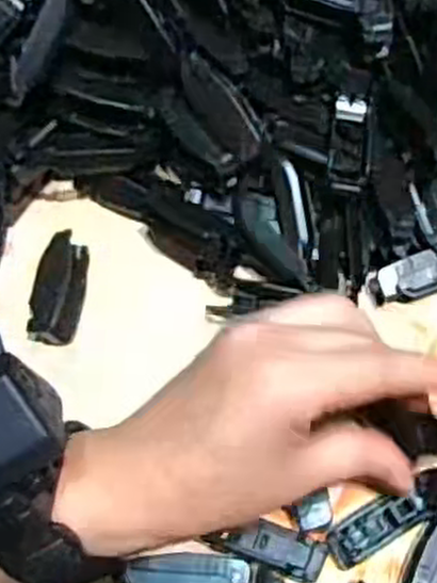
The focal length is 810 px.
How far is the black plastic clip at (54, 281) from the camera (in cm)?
36.0
